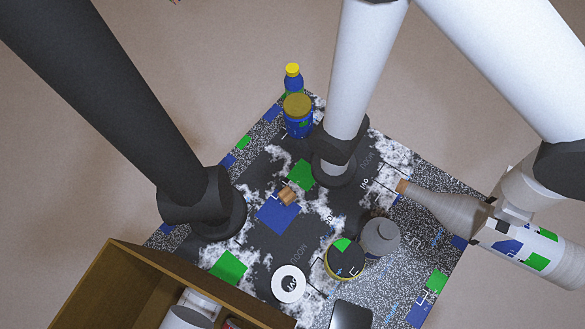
Question: depth from camera for the bottle at (521, 251)
In cm, please. Leave out the unit.
Answer: 46.9

Question: In this picture, how far from the camera is the cube at (286, 195) in cm? Leave out the unit.
Answer: 64.4

Question: Which would the camera see as farther away: point (268, 312) or the jar at (298, 115)?
Answer: jar at (298, 115)

Question: How much greater is the camera distance to point (208, 128) than to point (191, 284) in cm? Leave out the unit.
Answer: 139.7

Question: depth from camera for point (228, 197)
In cm, please. Leave out the unit.
Answer: 55.3

